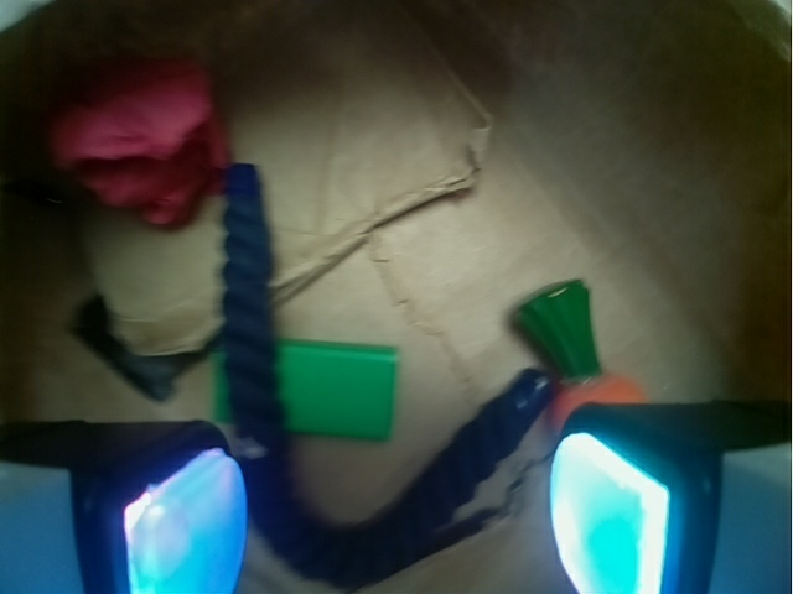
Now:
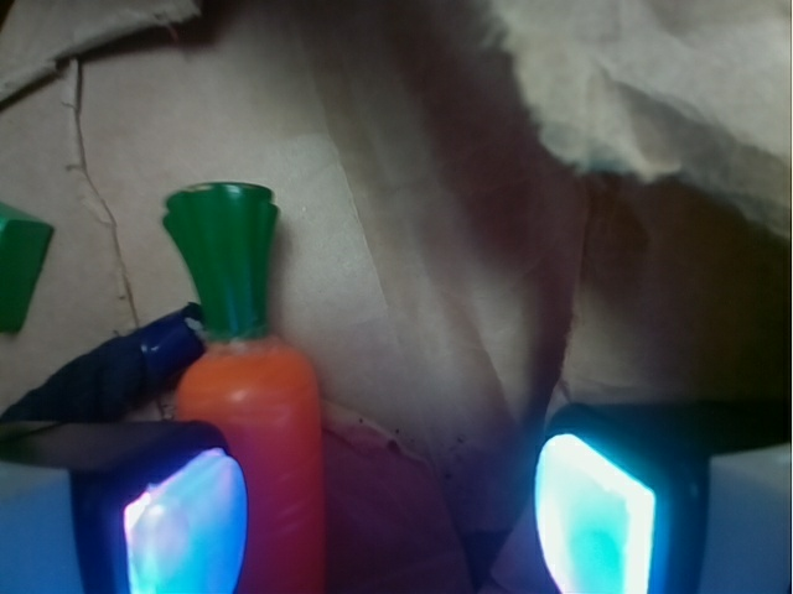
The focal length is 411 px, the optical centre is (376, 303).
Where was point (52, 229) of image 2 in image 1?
[394, 349]
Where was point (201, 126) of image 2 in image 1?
[483, 248]
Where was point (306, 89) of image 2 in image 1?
[546, 202]
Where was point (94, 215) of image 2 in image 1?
[426, 331]
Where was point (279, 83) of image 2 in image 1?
[526, 203]
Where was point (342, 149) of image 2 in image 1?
[583, 234]
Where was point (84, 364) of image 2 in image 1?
[474, 433]
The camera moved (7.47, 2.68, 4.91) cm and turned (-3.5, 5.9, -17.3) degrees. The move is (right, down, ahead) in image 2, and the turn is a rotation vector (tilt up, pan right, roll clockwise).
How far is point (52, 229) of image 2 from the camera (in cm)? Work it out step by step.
Same point in image 1: (394, 349)
Lens distortion: too large to triangulate
Estimated depth ~ 10.3 cm
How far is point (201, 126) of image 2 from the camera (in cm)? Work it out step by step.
Same point in image 1: (483, 248)
Lens distortion: small
Corrected for the turn = (483, 248) rotated by (3.5, -5.9, 17.3) degrees = (455, 252)
Shift in x = 455 - 201 = 254 px
Pixels from centre = 455 - 376 = 79 px
Depth = (focal length * move right - pixels from centre * move ahead) / shift = (411 * 7.47 - 79 * 4.91) / 254 = (3070.17 - 387.89) / 254 = 2682.28 / 254 = 10.6 cm
